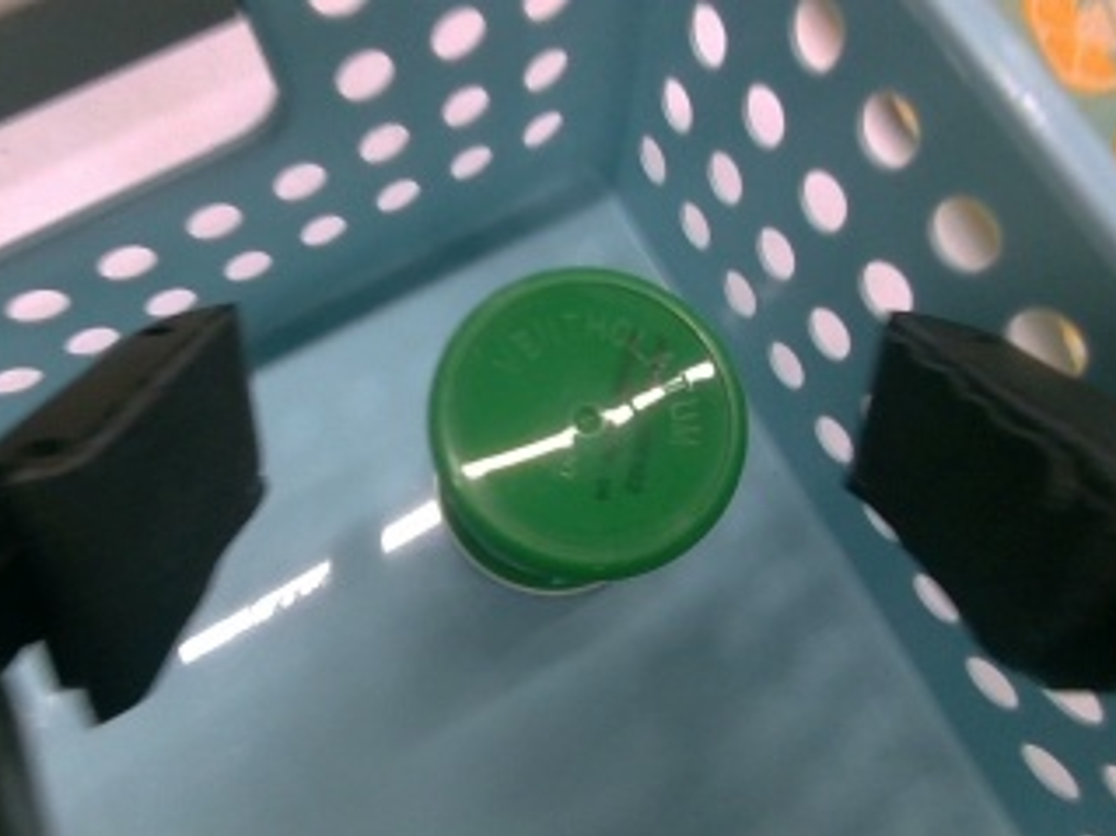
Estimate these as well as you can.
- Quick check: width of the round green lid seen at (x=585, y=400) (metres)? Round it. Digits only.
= 0.04
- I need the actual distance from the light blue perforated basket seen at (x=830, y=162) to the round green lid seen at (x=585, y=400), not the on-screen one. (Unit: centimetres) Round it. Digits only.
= 5
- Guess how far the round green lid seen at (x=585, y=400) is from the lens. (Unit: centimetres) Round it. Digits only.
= 9
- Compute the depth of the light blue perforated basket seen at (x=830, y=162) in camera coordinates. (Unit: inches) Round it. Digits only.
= 4
